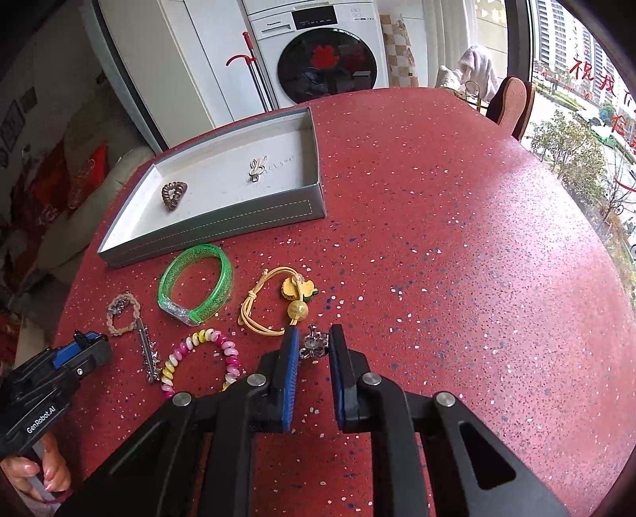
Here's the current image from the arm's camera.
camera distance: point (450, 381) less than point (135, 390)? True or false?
true

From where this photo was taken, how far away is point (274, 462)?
11 cm

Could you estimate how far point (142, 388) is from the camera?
15 cm

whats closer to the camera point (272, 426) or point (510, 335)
point (272, 426)

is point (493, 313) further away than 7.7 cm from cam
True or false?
true

